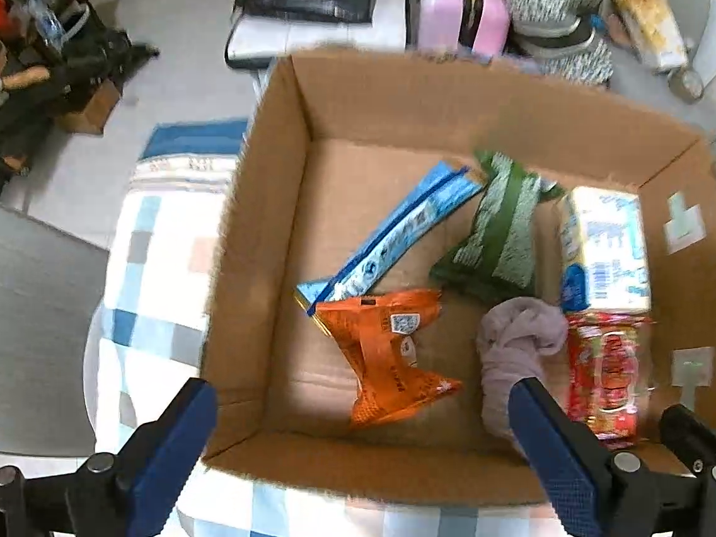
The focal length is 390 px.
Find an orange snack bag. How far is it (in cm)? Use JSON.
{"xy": [389, 353], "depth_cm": 25.9}
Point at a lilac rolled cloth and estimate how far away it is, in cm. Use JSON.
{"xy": [512, 353], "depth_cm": 24.8}
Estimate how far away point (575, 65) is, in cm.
81.3
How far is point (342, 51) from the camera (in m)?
0.233
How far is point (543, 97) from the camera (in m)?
0.240
